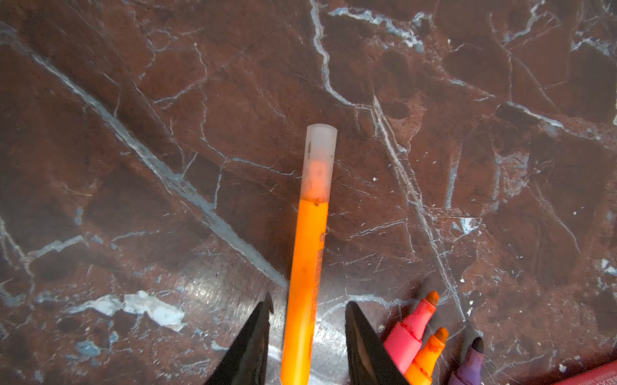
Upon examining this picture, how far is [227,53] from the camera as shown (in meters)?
0.110

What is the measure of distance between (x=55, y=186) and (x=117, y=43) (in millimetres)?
71

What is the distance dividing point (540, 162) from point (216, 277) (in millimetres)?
205

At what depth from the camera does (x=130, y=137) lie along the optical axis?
107mm

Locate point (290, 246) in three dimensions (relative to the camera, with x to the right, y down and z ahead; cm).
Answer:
(-1.0, 2.8, 12.0)

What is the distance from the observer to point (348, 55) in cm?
11.7

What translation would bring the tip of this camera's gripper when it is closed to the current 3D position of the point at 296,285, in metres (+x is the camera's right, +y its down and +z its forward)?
(-0.005, -0.007, 0.015)

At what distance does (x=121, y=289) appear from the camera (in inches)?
4.37

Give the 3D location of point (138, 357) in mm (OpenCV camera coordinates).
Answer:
(-89, 82, 114)

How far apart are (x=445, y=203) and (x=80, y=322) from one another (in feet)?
0.678

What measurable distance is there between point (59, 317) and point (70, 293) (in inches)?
0.50

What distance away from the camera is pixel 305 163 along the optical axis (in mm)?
111

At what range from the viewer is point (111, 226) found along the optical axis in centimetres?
10.8

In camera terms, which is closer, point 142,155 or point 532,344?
point 142,155

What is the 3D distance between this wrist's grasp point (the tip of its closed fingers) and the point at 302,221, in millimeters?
40

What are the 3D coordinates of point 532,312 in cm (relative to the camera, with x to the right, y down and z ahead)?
(14.8, 7.5, 14.2)

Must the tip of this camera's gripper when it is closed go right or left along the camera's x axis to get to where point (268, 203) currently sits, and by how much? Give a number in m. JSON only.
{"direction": "left", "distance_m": 0.021}

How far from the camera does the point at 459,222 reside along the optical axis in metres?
0.132

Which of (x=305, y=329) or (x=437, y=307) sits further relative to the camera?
(x=437, y=307)

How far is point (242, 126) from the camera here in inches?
4.44

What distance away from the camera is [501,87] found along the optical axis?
0.423 ft

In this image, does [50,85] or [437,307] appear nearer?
[50,85]

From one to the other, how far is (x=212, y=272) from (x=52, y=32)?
13.0 centimetres

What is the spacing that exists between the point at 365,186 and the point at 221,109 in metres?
0.087

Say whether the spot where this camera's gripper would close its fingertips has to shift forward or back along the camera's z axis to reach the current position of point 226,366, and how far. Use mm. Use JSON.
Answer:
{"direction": "back", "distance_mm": 30}
